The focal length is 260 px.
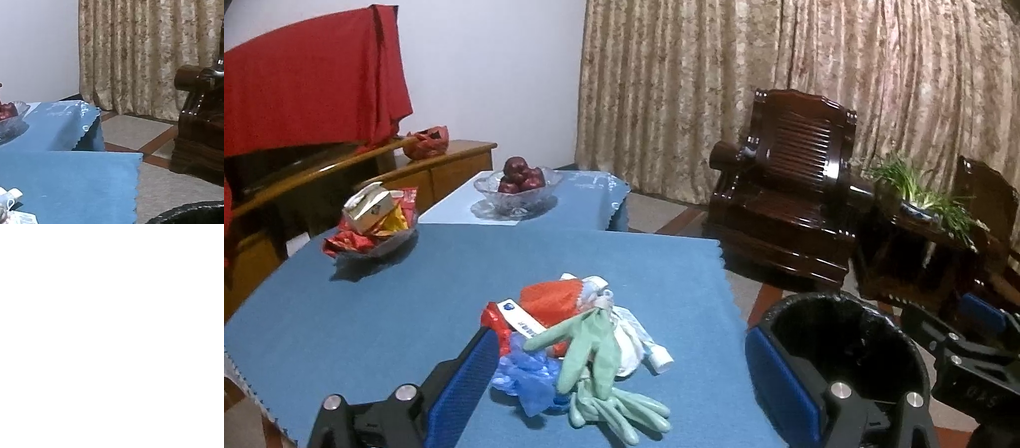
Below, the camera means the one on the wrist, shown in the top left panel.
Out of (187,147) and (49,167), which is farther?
(187,147)

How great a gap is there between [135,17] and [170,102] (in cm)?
87.4

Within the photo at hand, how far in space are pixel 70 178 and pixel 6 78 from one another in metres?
1.851

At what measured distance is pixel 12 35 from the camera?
85.01 inches

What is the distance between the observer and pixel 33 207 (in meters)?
0.505

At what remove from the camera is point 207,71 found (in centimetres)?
145.0

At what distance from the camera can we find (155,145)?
1.898m

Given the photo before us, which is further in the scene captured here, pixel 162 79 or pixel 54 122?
pixel 162 79

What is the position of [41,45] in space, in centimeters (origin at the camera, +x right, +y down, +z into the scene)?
(-68.6, -67.1, 244.0)

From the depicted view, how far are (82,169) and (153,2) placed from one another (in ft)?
6.574

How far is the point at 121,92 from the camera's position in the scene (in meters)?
2.623

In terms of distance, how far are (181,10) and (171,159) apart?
4.243ft

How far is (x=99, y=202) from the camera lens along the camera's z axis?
51.0 centimetres

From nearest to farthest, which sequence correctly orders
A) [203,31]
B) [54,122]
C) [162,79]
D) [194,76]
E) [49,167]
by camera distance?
[49,167]
[54,122]
[194,76]
[203,31]
[162,79]

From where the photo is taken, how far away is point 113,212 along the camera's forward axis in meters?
0.482

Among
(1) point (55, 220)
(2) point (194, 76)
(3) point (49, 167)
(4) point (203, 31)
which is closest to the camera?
(1) point (55, 220)

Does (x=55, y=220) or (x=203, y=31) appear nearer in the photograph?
(x=55, y=220)

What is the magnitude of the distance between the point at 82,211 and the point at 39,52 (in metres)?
2.191

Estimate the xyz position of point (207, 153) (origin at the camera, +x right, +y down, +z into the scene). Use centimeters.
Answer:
(52.2, 21.9, 134.8)

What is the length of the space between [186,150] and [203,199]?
30.8cm

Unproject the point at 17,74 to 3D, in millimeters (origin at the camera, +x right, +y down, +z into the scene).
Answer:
(-864, -364, 2268)

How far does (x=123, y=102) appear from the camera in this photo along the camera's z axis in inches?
104.09

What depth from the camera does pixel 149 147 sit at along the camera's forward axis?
1868mm
